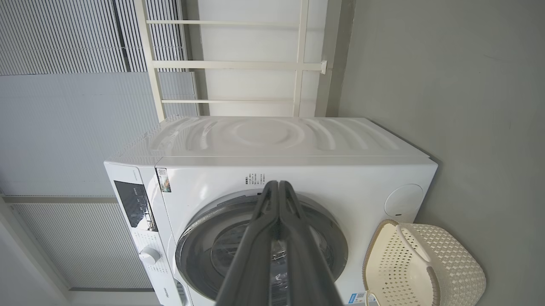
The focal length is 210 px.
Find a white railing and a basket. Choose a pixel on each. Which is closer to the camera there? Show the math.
White railing: at (299, 66), depth: about 109.3 cm
Basket: at (409, 284), depth: about 58.3 cm
Depths: 58.3 < 109.3
Answer: basket
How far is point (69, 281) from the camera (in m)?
1.995
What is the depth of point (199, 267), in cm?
55.8
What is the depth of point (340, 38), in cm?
98.8
